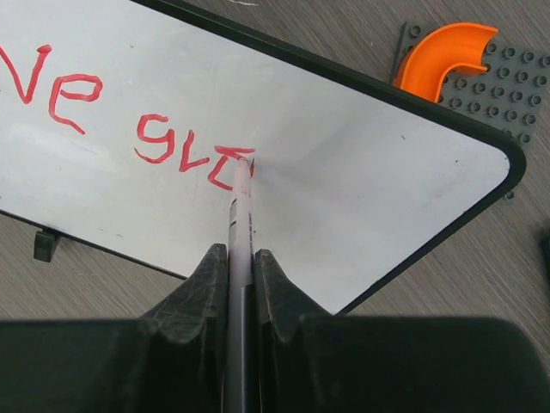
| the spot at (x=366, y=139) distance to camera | 16.0 cm |
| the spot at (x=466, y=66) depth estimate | 30.1 cm |
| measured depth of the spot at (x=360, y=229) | 20.5 cm |
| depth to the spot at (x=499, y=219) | 34.3 cm |
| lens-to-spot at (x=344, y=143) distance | 16.3 cm |
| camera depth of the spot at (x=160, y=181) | 20.6 cm |
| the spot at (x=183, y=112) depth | 16.8 cm |
